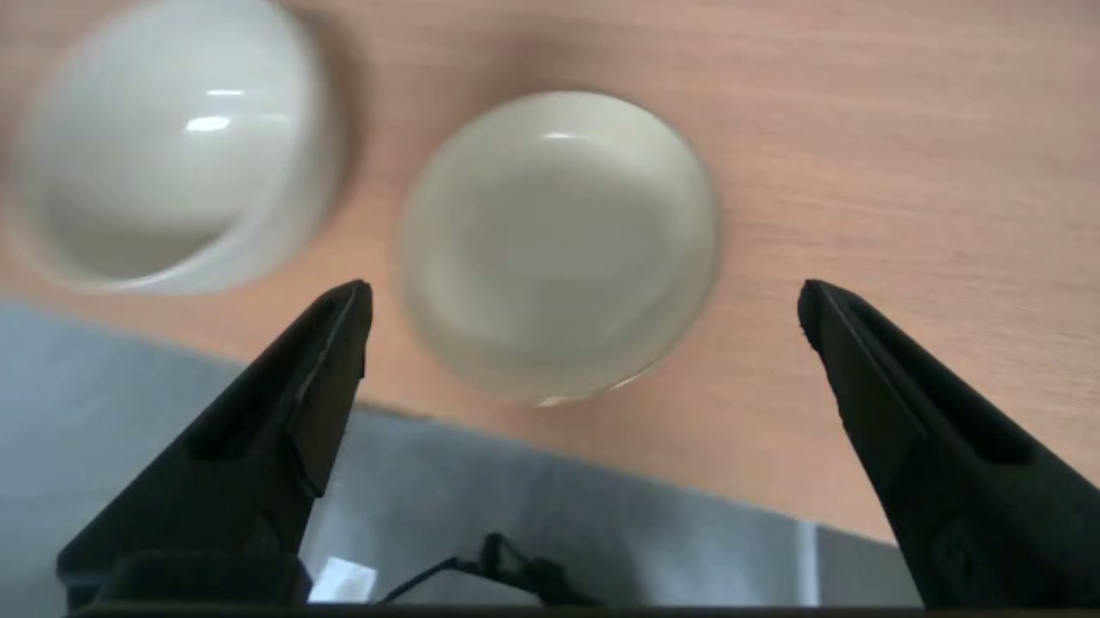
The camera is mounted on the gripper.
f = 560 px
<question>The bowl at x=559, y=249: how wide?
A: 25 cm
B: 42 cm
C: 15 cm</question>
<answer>C</answer>
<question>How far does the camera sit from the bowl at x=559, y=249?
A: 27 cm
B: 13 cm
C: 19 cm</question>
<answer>A</answer>
